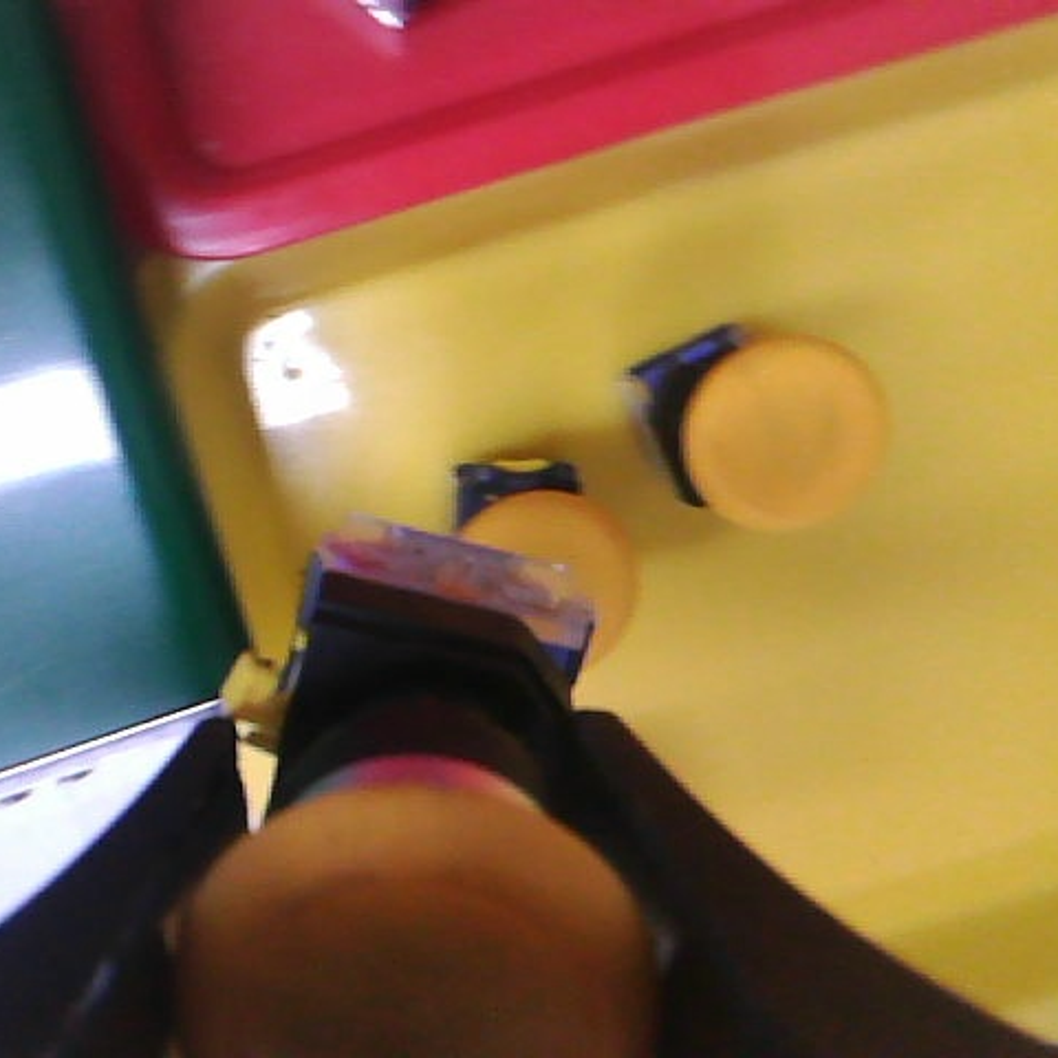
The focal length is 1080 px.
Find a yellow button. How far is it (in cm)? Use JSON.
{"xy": [785, 435], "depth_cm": 20.8}
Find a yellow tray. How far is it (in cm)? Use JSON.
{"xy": [878, 684], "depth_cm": 29.2}
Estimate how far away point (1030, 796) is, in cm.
29.5
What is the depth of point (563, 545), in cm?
20.9
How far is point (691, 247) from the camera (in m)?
0.28
